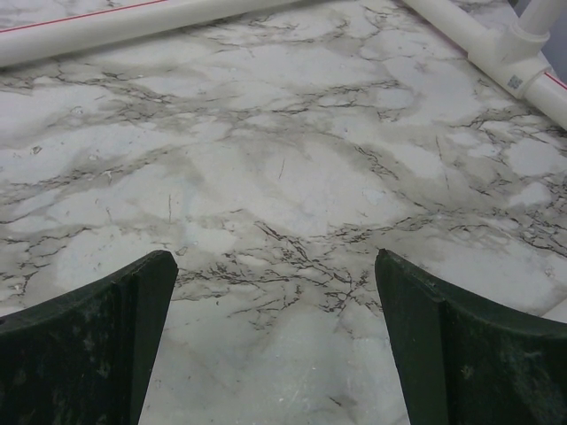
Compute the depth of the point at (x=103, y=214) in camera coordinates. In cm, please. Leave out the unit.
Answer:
22.3
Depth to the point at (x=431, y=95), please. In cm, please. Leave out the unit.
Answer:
31.4
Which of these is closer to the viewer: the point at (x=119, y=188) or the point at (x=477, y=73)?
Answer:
point at (x=119, y=188)
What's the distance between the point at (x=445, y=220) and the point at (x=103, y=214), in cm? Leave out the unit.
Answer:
23.0
